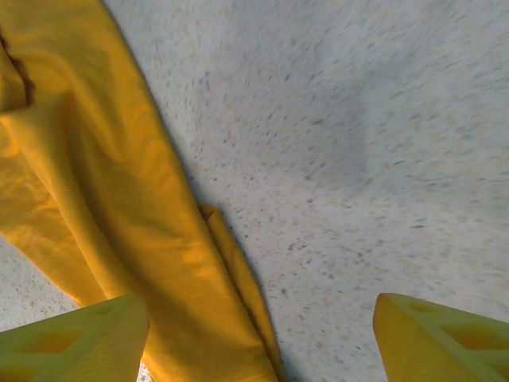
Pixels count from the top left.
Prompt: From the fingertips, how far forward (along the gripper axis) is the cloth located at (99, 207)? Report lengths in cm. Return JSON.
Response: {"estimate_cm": 14.8}

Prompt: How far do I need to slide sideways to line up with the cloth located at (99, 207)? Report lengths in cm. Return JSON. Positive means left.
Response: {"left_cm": 12.6}

